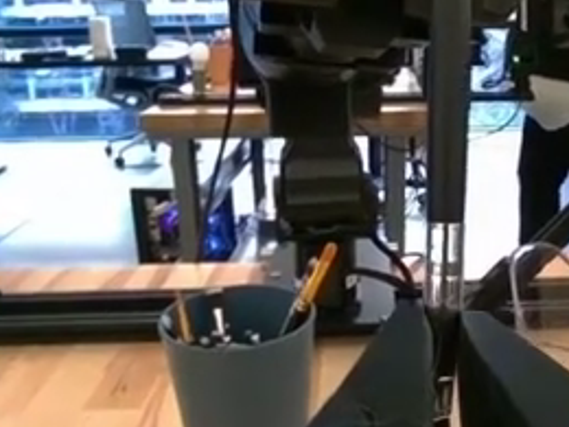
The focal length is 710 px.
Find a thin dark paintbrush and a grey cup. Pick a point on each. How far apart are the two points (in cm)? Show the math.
Thin dark paintbrush: pixel (449, 82), depth ≈ 10.4 cm
Grey cup: pixel (235, 384), depth ≈ 36.4 cm
Gap across the image ≈ 13.7 cm
Depth gap = 36.4 - 10.4 = 26.0 cm
Total distance = √(gap across the image² + depth gap²) = √(13.7² + 26.0²) = 29.4 cm
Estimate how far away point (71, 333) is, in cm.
62.9
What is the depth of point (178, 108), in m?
1.88
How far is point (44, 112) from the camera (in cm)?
425.2
